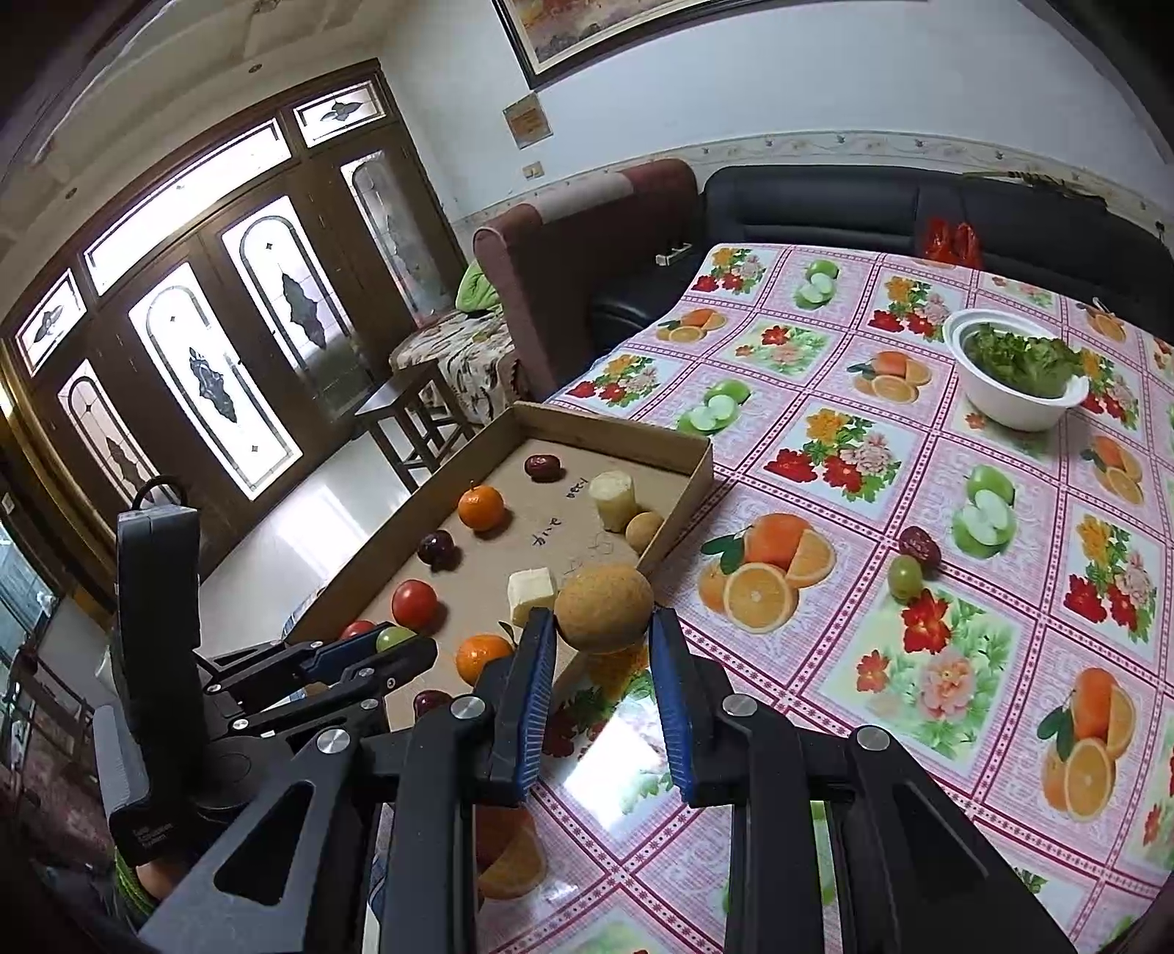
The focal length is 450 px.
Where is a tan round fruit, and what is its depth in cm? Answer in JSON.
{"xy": [604, 607], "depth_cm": 11.7}
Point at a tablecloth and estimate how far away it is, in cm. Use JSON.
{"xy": [954, 661], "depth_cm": 17.7}
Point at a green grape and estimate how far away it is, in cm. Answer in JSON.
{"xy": [905, 574], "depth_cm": 20.8}
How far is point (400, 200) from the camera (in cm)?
246.9
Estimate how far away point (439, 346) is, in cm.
217.2
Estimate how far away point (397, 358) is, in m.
2.404
